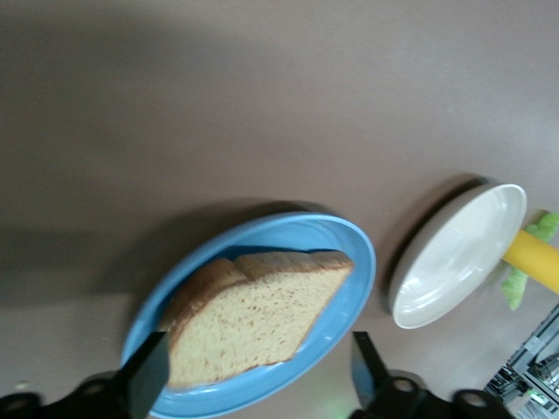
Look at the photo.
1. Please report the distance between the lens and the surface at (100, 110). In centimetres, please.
Its depth is about 14.5 centimetres.
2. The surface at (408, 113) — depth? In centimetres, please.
The surface at (408, 113) sits about 24.3 centimetres away.
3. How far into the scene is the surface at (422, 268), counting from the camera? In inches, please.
Looks like 15.1 inches.
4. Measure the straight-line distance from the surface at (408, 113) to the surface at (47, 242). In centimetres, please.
Best guess: 23.6 centimetres.
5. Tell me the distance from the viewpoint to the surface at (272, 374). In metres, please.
0.312 metres from the camera.
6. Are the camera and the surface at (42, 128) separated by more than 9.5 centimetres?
yes
